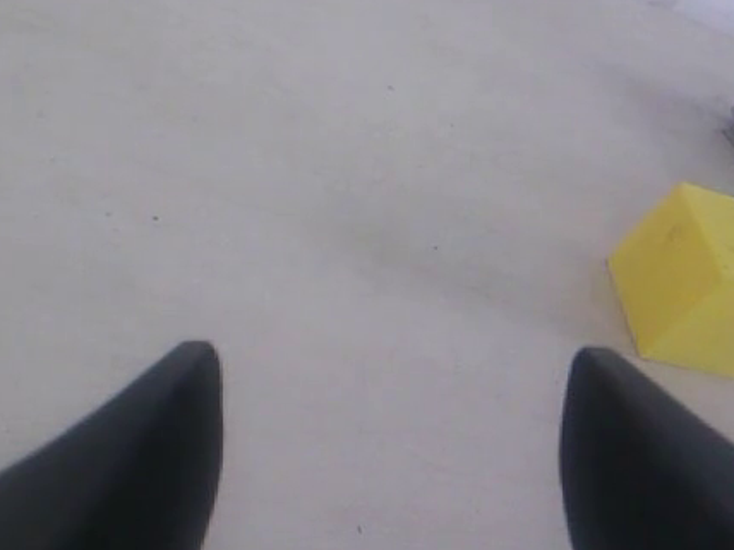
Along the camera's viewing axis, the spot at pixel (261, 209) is 35.1 cm out.
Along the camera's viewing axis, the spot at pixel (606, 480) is 10.4 cm out.
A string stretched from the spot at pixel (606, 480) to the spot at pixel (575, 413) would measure 1.3 cm.
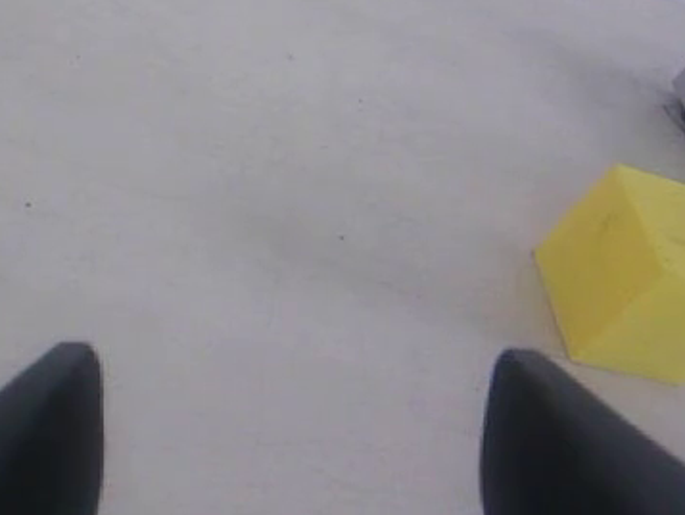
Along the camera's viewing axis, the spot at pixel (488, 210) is 43.9 cm out.
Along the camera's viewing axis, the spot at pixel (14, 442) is 8.8 cm out.
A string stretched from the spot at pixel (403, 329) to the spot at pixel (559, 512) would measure 26.5 cm.
